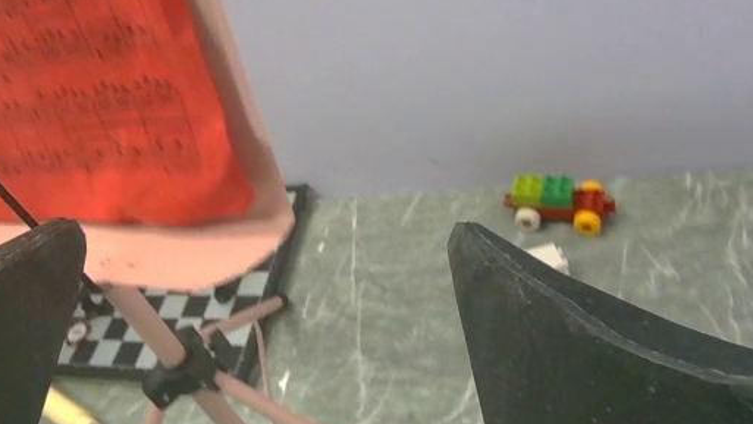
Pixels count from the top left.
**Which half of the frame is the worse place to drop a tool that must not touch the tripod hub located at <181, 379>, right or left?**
left

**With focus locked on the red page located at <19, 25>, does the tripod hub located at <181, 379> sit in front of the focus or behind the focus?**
behind the focus

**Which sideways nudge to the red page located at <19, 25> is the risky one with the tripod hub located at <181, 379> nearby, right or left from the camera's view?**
right

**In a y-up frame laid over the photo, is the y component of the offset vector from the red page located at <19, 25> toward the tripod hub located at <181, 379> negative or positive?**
negative

